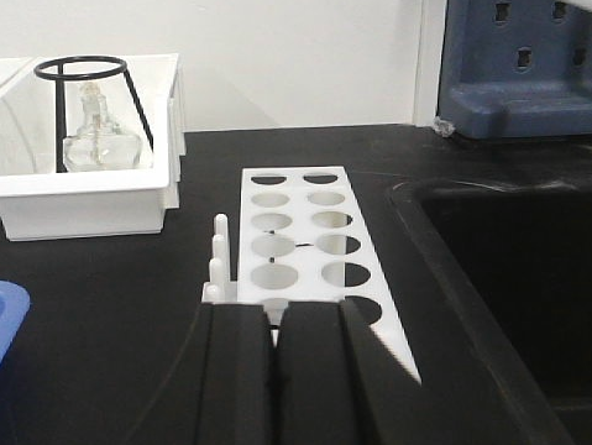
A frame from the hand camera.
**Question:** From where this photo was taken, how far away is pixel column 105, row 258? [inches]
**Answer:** I'd estimate 19.4 inches.

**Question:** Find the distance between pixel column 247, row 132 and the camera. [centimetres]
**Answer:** Close to 76.5 centimetres.

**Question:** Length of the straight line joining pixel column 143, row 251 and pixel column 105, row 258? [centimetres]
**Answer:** approx 3.1 centimetres

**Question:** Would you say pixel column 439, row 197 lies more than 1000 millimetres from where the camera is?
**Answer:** Nope

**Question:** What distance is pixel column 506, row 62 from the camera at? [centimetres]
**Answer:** 73.8 centimetres or so.

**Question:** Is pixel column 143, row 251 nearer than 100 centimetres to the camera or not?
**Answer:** Yep

